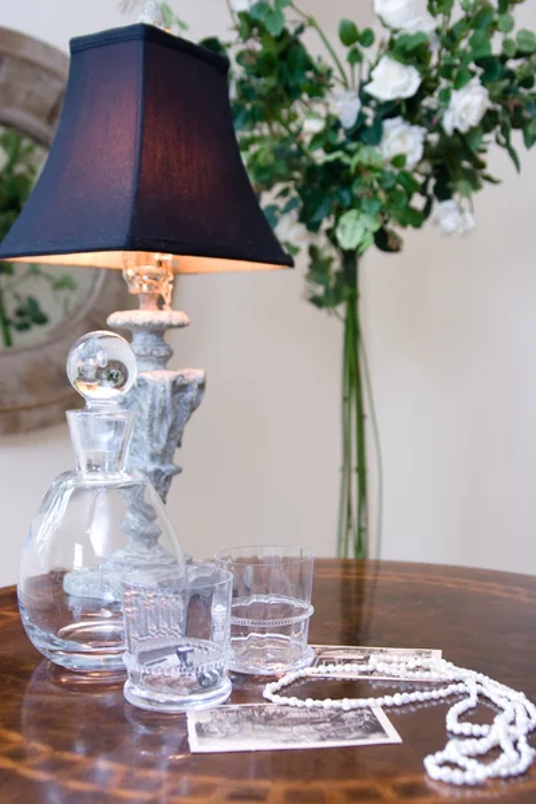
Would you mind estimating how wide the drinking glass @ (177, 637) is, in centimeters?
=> 7.0 centimeters
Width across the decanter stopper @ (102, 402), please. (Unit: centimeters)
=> 4.8 centimeters
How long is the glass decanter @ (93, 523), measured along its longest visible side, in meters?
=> 0.241 meters
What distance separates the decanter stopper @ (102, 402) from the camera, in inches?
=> 42.7 inches
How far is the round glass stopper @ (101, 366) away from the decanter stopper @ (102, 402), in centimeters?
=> 3.7 centimeters
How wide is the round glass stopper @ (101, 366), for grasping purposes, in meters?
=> 0.052 meters
